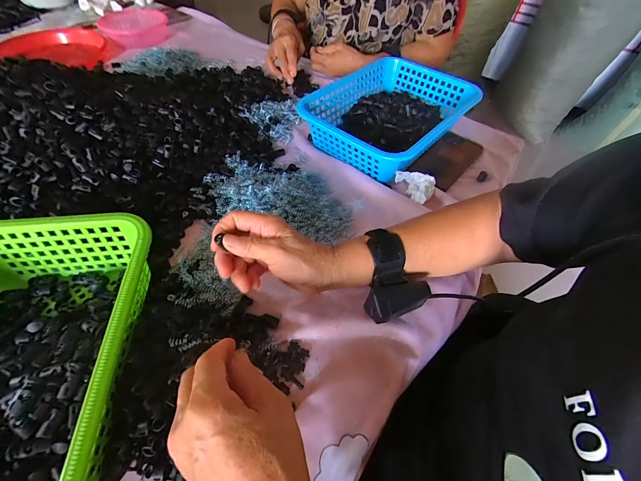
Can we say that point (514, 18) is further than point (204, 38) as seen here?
Yes

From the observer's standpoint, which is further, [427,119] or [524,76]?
[524,76]

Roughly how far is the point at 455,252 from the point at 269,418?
24.9 cm

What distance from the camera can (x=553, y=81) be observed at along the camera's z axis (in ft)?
4.109

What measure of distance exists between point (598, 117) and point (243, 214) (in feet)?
5.425

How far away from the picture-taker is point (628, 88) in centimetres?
116.1

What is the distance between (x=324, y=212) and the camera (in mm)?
431

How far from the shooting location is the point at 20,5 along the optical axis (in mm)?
896

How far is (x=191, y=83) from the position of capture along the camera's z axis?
0.650 m

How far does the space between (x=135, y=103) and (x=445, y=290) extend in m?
0.508

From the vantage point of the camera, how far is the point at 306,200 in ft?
1.424

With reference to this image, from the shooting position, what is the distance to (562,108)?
1.351 metres

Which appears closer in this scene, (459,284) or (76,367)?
(76,367)

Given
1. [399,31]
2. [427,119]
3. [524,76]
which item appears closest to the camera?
[427,119]

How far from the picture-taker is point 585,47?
1.170 metres

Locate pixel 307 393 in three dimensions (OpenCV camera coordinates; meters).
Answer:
(-0.013, 0.157, 0.302)

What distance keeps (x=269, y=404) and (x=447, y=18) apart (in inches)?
33.04

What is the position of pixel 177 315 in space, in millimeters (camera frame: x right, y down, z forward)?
(-154, 81, 317)

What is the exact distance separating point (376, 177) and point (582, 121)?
1.438 meters

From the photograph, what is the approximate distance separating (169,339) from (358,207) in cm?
30.8

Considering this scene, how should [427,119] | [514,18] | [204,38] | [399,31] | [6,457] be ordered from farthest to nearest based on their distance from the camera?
[514,18], [204,38], [399,31], [427,119], [6,457]

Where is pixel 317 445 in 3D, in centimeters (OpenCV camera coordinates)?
(-0.2, 19.0, 27.3)

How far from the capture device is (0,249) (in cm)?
32.8
